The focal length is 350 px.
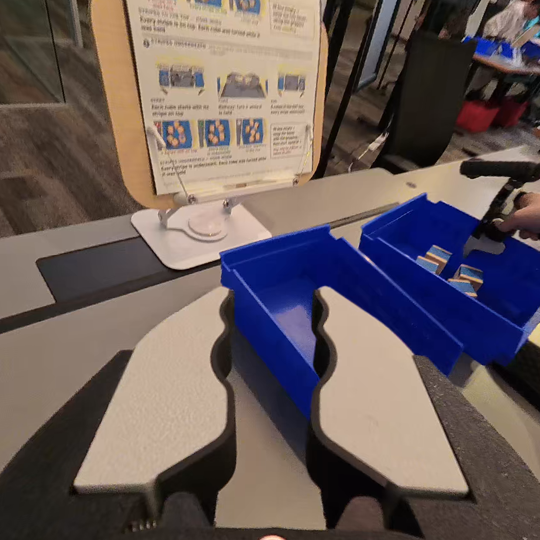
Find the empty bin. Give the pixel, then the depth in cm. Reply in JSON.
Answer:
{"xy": [265, 329], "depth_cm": 43.5}

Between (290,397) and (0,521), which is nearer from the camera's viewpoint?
(0,521)

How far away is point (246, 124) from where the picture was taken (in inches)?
20.53

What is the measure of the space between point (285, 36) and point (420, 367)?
55.0 centimetres

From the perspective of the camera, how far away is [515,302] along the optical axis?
24.99 inches

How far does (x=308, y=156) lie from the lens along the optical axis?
2.037 ft

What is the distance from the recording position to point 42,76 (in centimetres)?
283.1

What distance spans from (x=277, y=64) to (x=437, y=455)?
1.834ft

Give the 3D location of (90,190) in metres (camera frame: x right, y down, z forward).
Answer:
(-0.921, -0.387, 1.901)

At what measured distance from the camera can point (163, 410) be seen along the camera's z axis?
74 mm

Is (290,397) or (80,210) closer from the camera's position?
(290,397)

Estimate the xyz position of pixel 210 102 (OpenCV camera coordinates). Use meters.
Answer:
(-0.074, -0.207, 0.479)

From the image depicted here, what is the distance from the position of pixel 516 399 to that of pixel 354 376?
2.021ft

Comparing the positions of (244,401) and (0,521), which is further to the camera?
(244,401)

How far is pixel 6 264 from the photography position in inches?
20.10

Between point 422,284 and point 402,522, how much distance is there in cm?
52.5

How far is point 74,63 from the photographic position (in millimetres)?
3159

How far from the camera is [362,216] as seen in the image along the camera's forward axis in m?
0.859
